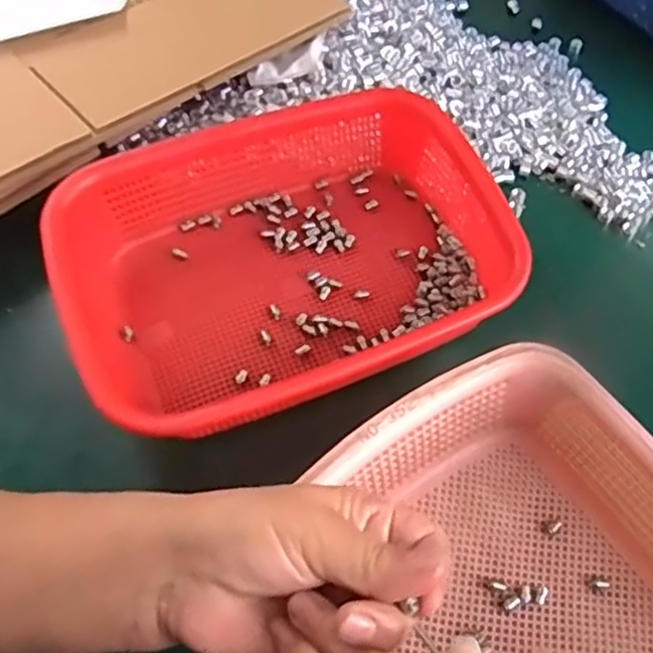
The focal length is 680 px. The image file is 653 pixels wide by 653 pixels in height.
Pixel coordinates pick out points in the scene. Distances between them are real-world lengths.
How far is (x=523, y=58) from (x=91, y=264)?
0.435 metres

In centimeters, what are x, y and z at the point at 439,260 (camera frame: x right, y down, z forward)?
(8.7, -5.0, 51.4)

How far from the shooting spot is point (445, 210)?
1.791ft

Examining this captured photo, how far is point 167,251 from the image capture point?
0.532 meters

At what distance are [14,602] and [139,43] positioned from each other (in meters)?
0.458

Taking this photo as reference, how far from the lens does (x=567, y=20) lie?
679 millimetres

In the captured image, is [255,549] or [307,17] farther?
[307,17]

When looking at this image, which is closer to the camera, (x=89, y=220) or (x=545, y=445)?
(x=545, y=445)

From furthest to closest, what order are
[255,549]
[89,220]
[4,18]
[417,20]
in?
[417,20] > [4,18] > [89,220] > [255,549]

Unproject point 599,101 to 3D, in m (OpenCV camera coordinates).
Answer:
(0.255, -0.211, 0.612)

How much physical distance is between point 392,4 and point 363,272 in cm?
32.2

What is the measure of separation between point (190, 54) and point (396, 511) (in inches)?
16.79

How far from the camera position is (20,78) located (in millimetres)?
565

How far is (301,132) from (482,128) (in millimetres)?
169

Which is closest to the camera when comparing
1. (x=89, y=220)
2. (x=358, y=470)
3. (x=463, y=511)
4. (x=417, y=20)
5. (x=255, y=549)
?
(x=255, y=549)

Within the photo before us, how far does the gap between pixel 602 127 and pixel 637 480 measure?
353 millimetres

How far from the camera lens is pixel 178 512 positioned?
0.973 feet

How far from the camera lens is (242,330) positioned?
49.3 centimetres

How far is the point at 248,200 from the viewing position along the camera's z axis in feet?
1.799

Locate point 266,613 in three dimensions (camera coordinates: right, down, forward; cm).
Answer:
(-2.4, 11.9, 29.0)

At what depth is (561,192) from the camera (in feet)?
1.861

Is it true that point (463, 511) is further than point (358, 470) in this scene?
Yes

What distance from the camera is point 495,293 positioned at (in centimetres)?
43.1
